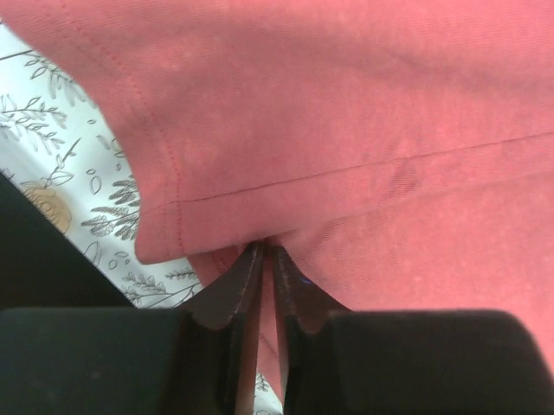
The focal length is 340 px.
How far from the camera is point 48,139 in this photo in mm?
147

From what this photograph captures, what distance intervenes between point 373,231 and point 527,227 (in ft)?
0.207

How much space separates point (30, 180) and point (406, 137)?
16.6 centimetres

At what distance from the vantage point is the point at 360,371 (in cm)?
3.0

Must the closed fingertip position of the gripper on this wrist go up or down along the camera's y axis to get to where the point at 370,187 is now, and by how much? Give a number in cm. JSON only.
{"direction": "up", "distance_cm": 2.7}

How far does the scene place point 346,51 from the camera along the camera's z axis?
0.119m

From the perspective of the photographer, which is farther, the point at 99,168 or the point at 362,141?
the point at 99,168

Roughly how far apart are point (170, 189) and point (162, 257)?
29mm

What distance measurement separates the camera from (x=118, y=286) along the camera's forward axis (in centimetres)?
17.6

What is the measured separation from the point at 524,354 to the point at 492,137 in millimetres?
118

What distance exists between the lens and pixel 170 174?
14.1 centimetres

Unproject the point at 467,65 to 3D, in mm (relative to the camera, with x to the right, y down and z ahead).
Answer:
(69, -51, 116)

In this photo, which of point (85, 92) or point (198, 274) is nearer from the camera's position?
point (85, 92)

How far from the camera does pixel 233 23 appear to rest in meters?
0.119

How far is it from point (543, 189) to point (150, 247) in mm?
163

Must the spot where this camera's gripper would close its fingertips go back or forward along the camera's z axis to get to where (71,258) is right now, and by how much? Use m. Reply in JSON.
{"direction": "forward", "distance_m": 0.020}

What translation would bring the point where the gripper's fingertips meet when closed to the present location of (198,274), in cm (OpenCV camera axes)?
(-3.3, 1.3, 1.3)

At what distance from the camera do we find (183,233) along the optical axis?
0.464ft

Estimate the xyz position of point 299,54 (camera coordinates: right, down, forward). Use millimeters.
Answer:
(10, -57, 123)

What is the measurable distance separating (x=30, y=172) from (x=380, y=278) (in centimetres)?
16.8

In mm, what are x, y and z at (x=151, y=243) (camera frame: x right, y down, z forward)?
(-51, 14, 145)

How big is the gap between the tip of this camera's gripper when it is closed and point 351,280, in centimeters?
4.2

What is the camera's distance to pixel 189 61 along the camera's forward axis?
0.420ft

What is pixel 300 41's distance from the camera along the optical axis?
4.72 inches

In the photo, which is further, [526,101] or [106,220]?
[106,220]
